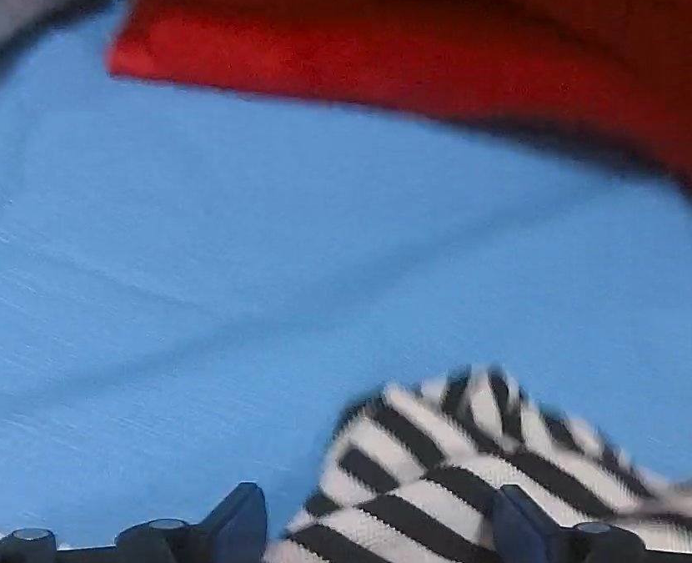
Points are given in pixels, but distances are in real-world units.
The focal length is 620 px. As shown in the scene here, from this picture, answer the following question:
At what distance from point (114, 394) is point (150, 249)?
66mm

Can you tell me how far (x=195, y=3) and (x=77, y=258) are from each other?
0.156m

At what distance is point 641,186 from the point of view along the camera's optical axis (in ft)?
1.060

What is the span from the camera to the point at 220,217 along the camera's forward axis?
0.834 ft

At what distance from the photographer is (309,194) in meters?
0.270

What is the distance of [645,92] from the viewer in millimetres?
284

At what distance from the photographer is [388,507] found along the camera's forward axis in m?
0.151

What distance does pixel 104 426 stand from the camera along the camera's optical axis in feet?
0.613

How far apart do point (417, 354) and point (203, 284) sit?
0.276 ft

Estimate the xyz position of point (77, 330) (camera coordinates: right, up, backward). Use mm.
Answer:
(-97, -16, -209)

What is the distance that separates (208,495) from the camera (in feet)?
0.583

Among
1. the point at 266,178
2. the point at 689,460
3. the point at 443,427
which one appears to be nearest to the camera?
the point at 443,427

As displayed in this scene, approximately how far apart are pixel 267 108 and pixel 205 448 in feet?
0.602

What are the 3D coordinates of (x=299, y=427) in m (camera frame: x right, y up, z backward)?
(-0.015, -0.047, -0.199)

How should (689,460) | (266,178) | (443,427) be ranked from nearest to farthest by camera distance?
(443,427) → (689,460) → (266,178)

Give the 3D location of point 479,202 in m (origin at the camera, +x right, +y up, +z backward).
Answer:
(0.062, 0.038, -0.285)

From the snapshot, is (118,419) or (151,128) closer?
(118,419)

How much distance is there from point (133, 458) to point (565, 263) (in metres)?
0.199

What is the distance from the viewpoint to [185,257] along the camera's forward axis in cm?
23.8

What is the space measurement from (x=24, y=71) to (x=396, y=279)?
0.247 m

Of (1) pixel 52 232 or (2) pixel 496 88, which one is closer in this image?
(1) pixel 52 232

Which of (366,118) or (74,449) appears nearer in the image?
(74,449)

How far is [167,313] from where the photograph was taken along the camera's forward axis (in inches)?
8.66
